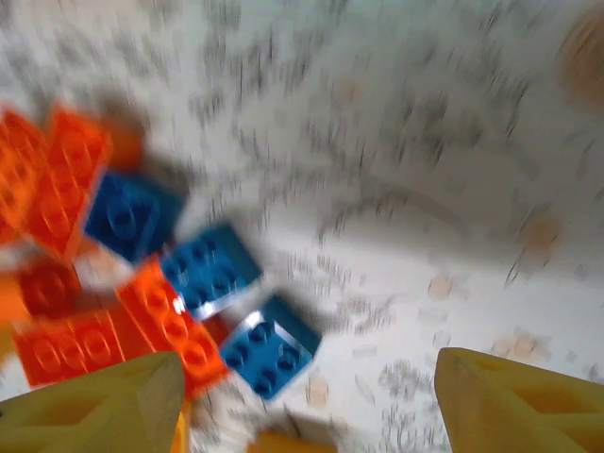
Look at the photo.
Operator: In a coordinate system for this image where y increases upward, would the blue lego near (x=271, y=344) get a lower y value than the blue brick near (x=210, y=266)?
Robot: yes
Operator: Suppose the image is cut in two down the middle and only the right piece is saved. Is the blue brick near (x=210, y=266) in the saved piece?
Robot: no
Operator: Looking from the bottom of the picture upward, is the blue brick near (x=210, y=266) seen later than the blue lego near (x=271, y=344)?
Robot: yes
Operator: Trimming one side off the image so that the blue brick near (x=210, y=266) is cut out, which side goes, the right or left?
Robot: left
